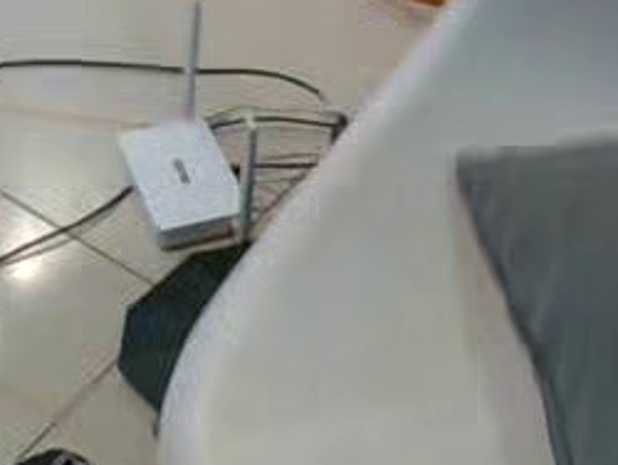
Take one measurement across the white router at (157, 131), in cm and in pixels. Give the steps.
True span ~ 8.7 cm
Opposite edges: (118, 140), (203, 121)
Apparent span = sqrt((203 - 118)**2 + (140 - 121)**2) = 87 px
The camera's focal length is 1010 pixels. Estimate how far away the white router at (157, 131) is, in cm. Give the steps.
Depth = focal length * true span / apparent span = 1010 * 8.7 / 87 = 101.0 cm
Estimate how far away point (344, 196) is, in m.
0.460
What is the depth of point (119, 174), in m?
1.028
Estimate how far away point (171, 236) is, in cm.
96.6
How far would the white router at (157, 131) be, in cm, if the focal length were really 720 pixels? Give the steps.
Depth = focal length * true span / apparent span = 720 * 8.7 / 87 = 72.0 cm
